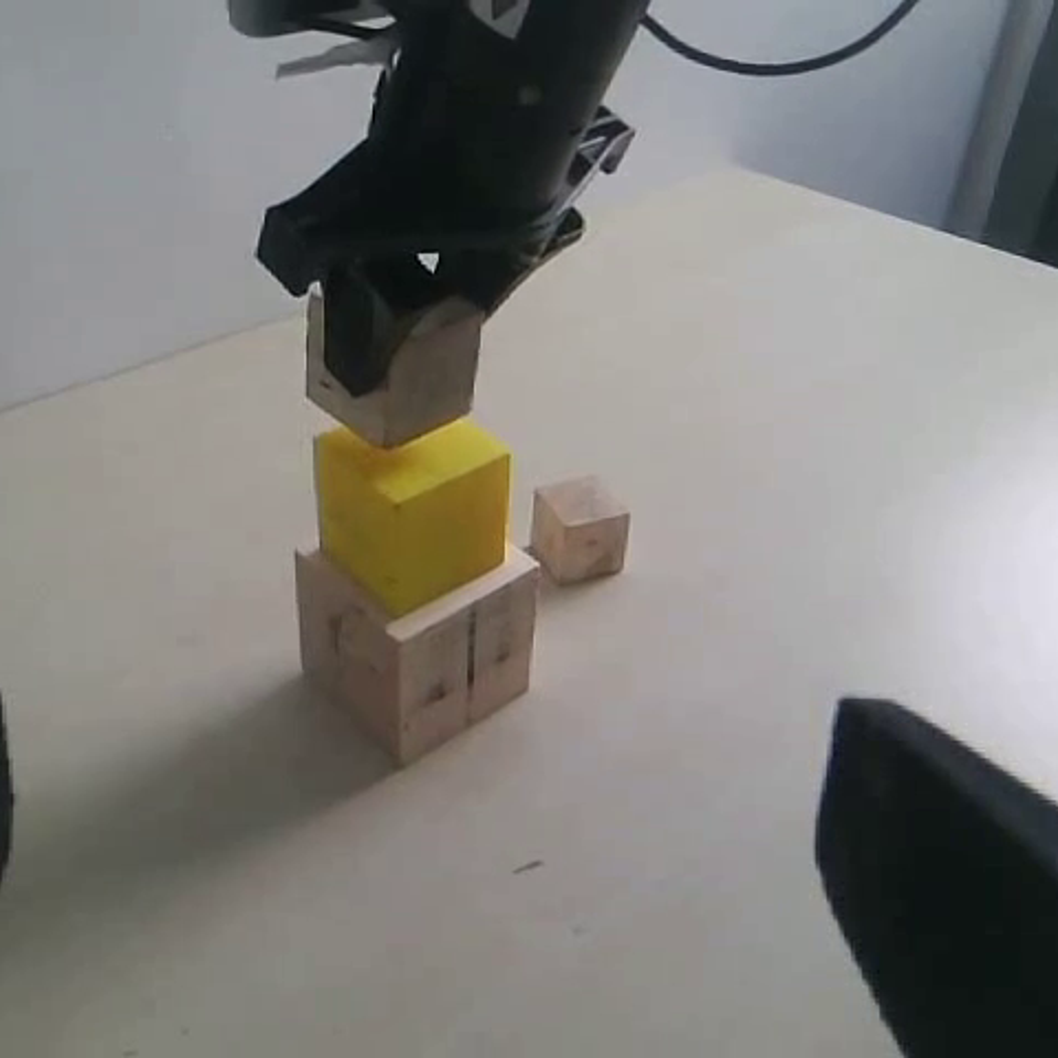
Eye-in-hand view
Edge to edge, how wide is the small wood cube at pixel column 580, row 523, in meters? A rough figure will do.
0.05 meters

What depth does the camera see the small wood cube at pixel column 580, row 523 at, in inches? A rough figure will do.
22 inches

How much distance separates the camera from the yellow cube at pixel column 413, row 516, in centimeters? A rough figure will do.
43 centimeters

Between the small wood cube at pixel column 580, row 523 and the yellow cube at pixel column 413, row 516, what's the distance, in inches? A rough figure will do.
7 inches

